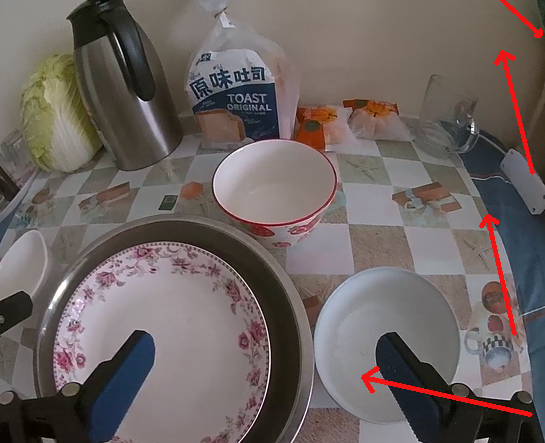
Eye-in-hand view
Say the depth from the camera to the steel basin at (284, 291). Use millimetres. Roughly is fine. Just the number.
175
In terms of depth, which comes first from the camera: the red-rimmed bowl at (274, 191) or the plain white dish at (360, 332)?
plain white dish
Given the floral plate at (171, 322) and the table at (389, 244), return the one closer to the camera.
floral plate
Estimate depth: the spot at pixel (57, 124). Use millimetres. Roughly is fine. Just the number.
289
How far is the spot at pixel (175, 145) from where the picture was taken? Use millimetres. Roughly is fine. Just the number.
386
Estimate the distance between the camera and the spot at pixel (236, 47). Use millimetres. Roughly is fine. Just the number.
260
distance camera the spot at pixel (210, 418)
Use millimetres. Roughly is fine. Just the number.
143
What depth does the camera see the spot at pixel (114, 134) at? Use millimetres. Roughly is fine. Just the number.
317
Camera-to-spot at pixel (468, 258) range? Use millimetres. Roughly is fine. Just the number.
244
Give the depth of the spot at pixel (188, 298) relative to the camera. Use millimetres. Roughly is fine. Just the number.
202
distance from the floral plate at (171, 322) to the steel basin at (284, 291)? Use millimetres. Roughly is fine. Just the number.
98
